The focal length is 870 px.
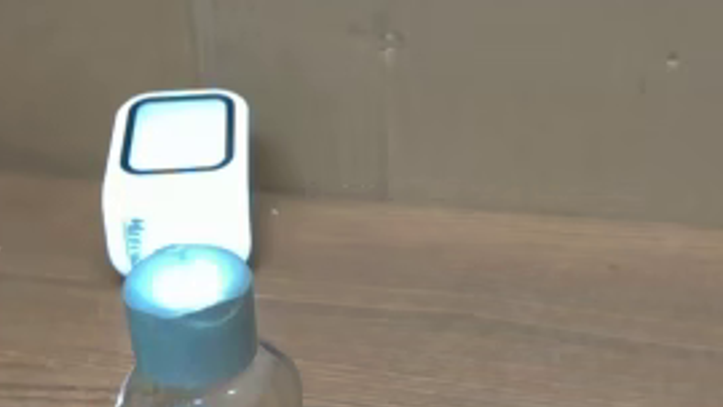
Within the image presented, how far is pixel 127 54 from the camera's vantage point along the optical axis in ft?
2.237

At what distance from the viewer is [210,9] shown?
0.645 m

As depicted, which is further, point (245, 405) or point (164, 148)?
point (164, 148)

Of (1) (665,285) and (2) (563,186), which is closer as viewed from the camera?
(1) (665,285)

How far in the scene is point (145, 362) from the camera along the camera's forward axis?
0.209m

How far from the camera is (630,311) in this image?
0.502m

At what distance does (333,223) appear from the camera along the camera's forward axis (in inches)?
24.78

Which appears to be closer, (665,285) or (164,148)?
(665,285)

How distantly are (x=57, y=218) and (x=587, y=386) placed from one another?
414 millimetres

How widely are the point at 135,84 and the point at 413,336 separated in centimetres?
33.7

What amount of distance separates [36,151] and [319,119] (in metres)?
0.266

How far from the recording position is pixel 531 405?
16.68 inches

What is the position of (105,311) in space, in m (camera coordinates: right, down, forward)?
(-0.153, 0.065, 0.522)

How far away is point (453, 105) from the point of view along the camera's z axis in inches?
24.31

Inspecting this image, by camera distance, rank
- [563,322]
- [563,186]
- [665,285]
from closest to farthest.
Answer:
1. [563,322]
2. [665,285]
3. [563,186]

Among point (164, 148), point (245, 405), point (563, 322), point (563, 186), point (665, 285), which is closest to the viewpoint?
point (245, 405)

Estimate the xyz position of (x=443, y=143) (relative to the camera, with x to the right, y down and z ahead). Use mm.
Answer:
(60, -43, 631)

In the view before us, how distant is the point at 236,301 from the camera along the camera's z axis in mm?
206

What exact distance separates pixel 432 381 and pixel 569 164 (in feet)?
0.758

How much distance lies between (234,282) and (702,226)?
1.552 ft

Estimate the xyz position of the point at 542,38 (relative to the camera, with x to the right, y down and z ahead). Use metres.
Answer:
(0.121, -0.109, 0.579)

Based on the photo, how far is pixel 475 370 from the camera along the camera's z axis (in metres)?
0.453

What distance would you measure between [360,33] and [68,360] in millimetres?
297
